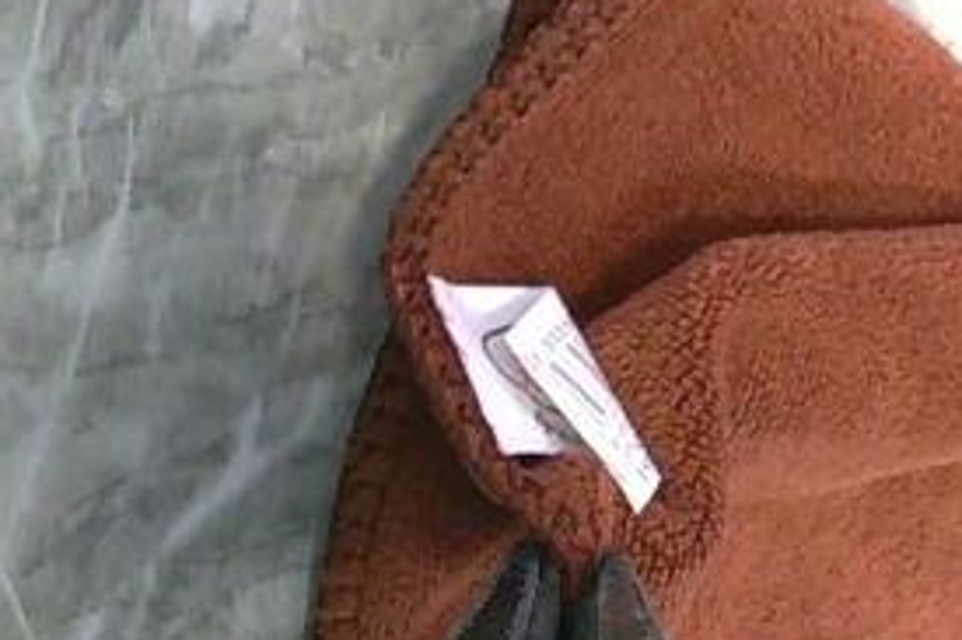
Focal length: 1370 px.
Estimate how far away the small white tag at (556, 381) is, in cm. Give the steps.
Physical span ≈ 1.5 cm
Opposite edges: (488, 421), (594, 360)
Span in pixels = sqrt((594 - 488)^2 + (421 - 360)^2) = 122 px
Depth = focal length * physical span / span in pixels = 1370 * 1.5 / 122 = 16.8 cm
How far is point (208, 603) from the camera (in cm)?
16.3
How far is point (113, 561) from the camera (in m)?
0.15
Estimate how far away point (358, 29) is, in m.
0.15
